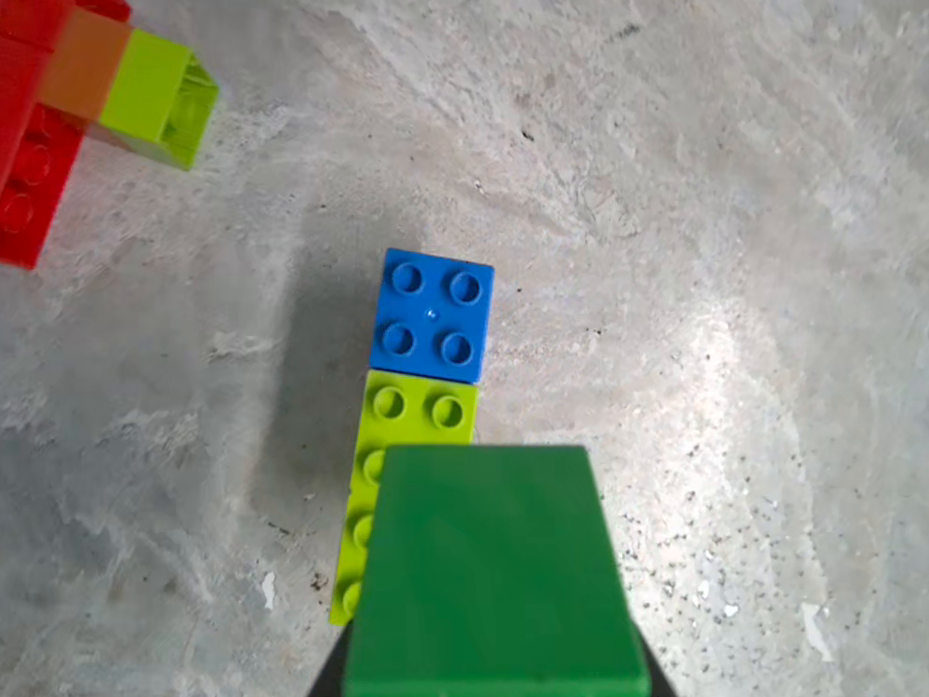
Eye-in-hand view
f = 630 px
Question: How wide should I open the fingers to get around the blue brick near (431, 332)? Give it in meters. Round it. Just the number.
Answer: 0.03

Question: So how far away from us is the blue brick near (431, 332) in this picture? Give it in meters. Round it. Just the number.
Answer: 0.18

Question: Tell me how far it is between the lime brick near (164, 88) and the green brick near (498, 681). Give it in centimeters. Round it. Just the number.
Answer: 20

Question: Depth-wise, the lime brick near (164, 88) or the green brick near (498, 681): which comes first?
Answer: green brick

